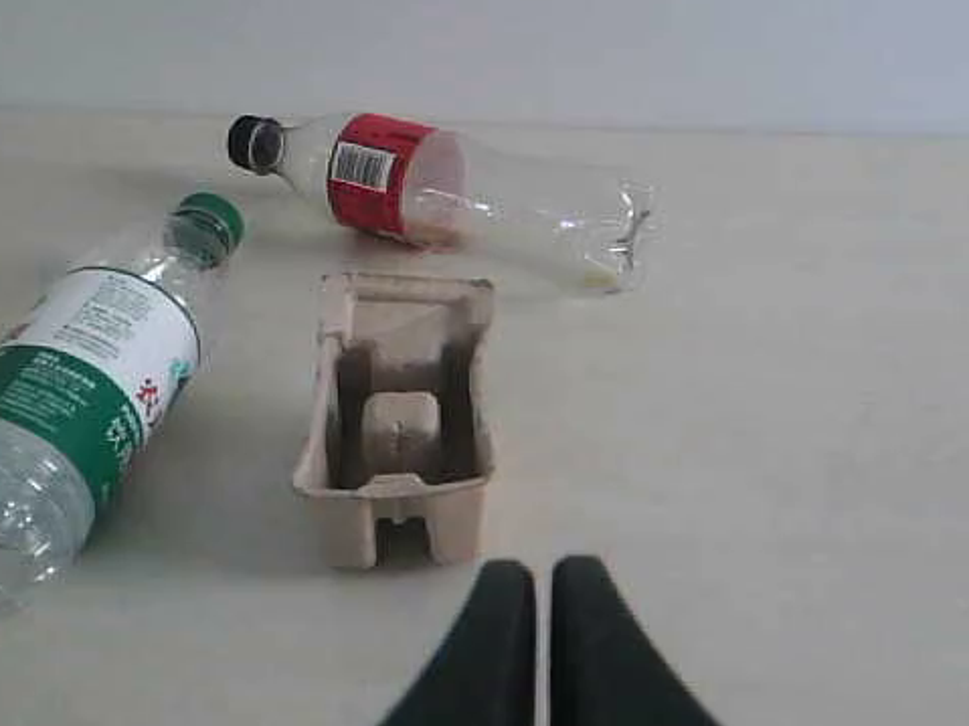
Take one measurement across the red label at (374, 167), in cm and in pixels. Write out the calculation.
Physical size ≈ 5.9 cm
Endpoints: (357, 226), (390, 118)
Size in the image = sqrt((390 - 357)^2 + (226 - 118)^2) = 113 px
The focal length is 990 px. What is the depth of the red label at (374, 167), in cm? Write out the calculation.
Depth = focal length * physical size / size in the image = 990 * 5.9 / 113 = 51.7 cm
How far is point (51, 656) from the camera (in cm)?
32.1
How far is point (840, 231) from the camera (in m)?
0.557
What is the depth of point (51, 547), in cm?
33.0
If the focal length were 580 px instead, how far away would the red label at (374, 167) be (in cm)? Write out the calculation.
Depth = focal length * physical size / size in the image = 580 * 5.9 / 113 = 30.3 cm
